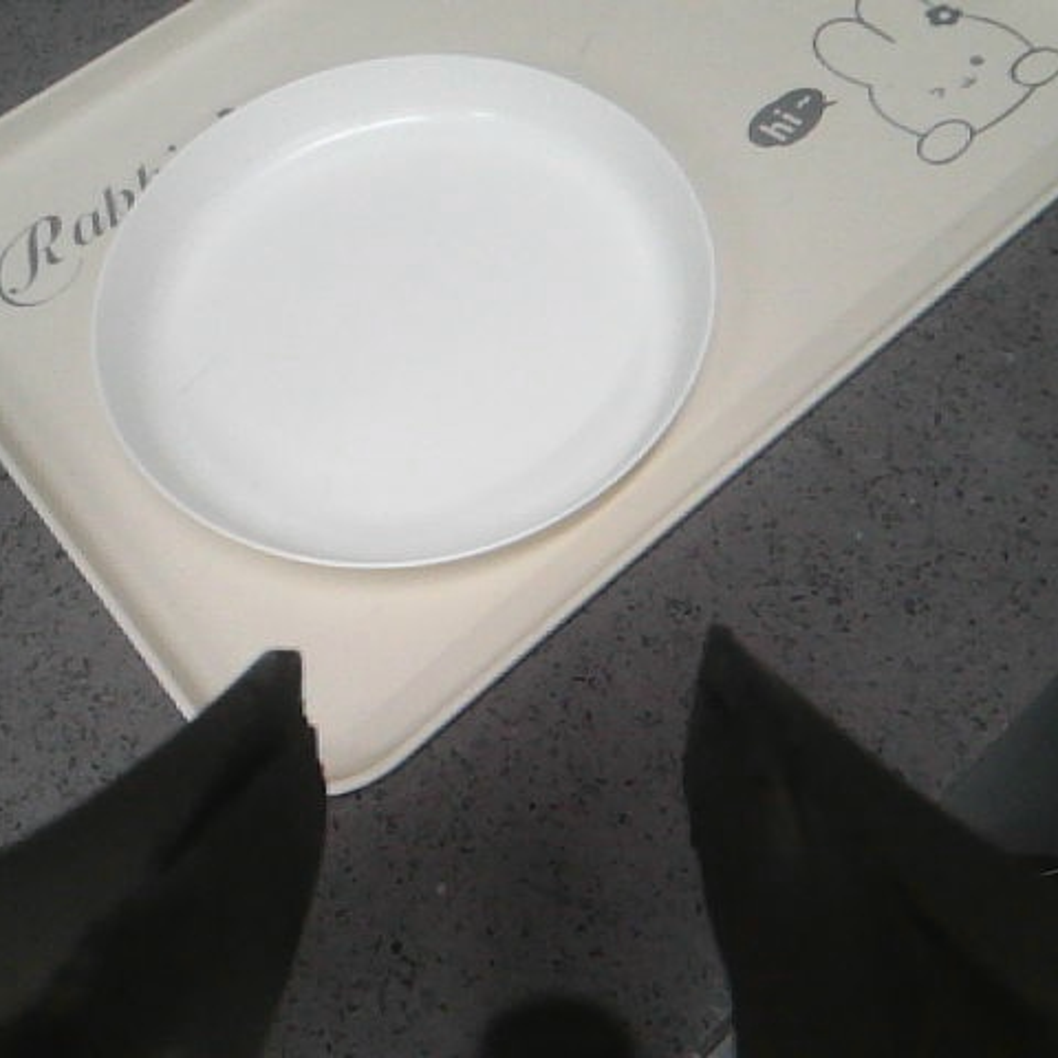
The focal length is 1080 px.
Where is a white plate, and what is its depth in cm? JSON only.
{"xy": [406, 303], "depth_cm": 33.8}
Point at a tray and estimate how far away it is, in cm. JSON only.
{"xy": [867, 144], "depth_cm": 35.3}
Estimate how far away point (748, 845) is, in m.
0.100
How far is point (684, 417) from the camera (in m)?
0.314
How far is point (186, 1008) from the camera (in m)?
0.080
